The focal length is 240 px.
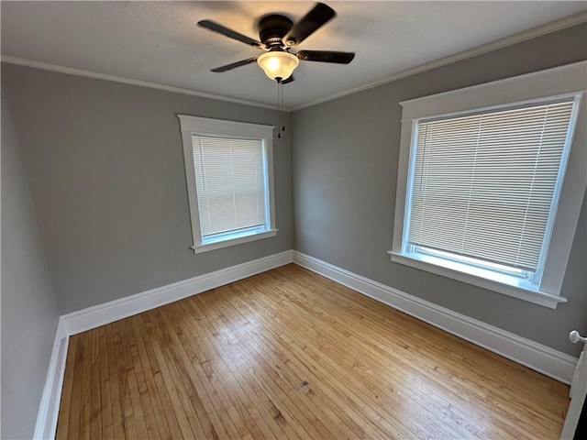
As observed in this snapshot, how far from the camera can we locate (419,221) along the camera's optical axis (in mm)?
2439

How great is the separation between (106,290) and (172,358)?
3.65 feet

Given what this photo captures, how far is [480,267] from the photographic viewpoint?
2.12 meters

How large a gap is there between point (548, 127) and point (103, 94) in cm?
361

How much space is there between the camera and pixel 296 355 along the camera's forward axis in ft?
6.71

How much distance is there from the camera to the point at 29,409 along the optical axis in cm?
128

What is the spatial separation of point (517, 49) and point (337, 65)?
4.18 feet

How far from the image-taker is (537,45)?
163 centimetres

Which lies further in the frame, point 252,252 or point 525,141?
point 252,252

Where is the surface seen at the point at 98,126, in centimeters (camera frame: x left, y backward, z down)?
(182, -225, -88)

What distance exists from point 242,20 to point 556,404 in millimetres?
3191

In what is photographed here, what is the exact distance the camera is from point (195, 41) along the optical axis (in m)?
1.69

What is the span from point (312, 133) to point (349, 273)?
1.98 m

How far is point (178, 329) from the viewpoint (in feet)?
7.85

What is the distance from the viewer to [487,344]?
2.07m

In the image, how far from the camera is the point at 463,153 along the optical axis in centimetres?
204

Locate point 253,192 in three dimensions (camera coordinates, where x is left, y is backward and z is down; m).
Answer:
(0.57, -3.45, -0.40)

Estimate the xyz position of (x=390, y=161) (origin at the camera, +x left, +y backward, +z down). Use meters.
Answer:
(-1.02, -2.54, -0.62)

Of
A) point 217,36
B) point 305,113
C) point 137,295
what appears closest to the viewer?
point 217,36

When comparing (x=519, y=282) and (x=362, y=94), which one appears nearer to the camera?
(x=519, y=282)

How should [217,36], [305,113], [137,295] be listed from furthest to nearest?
[305,113]
[137,295]
[217,36]

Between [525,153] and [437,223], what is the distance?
0.82m

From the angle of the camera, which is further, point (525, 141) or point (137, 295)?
point (137, 295)
